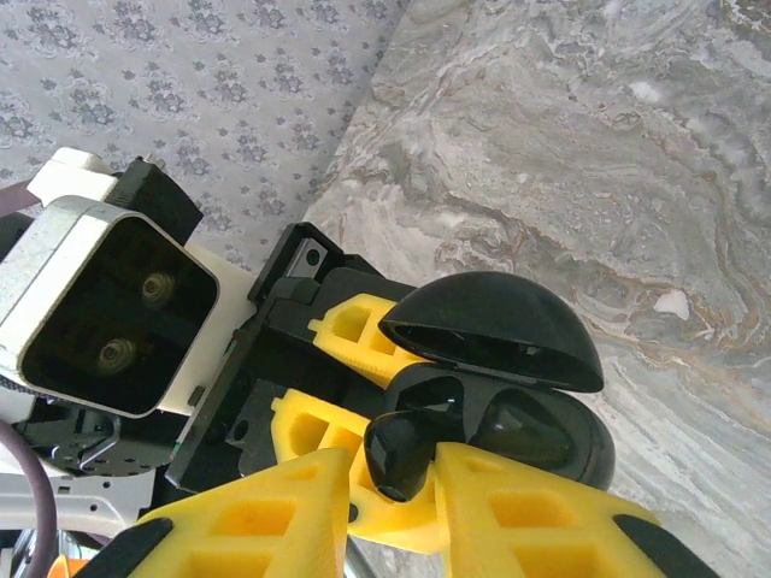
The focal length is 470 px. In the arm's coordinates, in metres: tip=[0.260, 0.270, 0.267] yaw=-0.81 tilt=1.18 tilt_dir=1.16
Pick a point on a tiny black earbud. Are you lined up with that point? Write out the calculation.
Tiny black earbud: at (396, 452)
Where the gripper would land if lowered straight down: (392, 467)
Error right in the image ≈ 0.007 m
Error up in the image ≈ 0.000 m
Image right, in the arm's axes = (cos(yaw), sin(yaw)) = (cos(-0.81), sin(-0.81)) = (0.689, -0.724)
Image up, in the arm's axes = (-sin(yaw), cos(yaw)) = (0.724, 0.689)
Move = error right · image right + error up · image up = 0.007 · (0.689, -0.724) + 0.000 · (0.724, 0.689) = (0.005, -0.005) m
Target = tip + move = (0.260, 0.270) + (0.005, -0.005) = (0.265, 0.265) m
Distance to move = √(0.005² + (-0.005)²) = 0.007 m
Lined up (within 0.02 m)? 0.007 < 0.02, so yes
